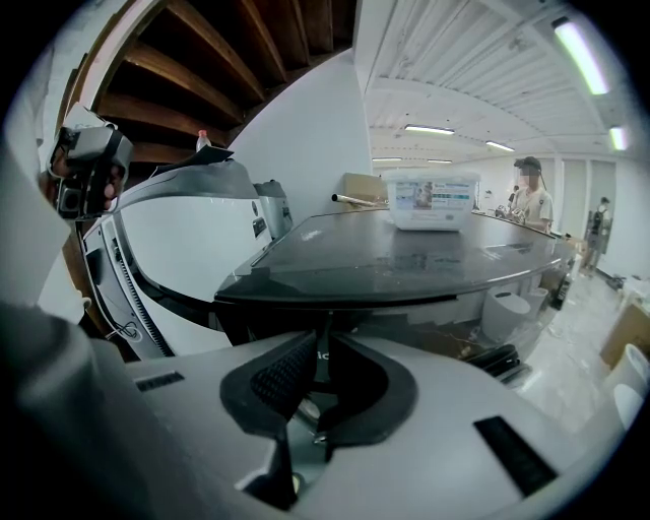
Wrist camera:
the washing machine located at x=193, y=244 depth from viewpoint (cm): 27
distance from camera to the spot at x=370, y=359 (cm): 7
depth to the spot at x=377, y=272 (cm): 13
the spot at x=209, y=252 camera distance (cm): 30
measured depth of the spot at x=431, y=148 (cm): 313
